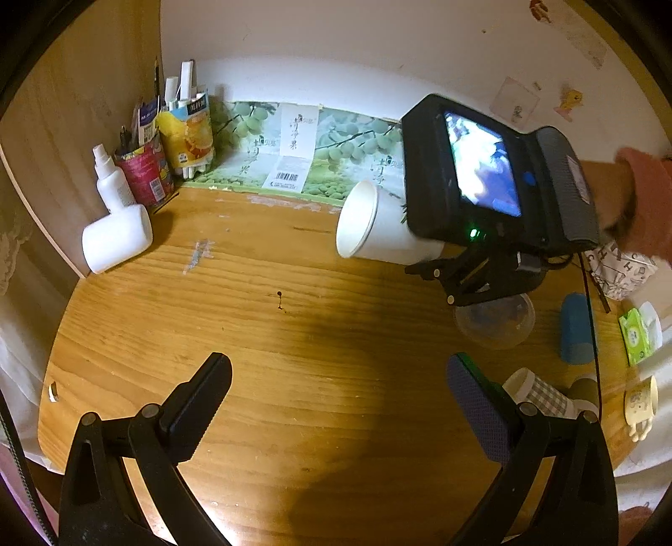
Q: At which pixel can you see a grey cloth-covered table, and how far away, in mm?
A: I don't see the grey cloth-covered table anywhere in the frame.
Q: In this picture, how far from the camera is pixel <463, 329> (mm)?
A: Approx. 258 mm.
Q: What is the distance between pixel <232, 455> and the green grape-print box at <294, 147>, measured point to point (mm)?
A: Approx. 414 mm.
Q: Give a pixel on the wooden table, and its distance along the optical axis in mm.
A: <294, 336>, 233 mm
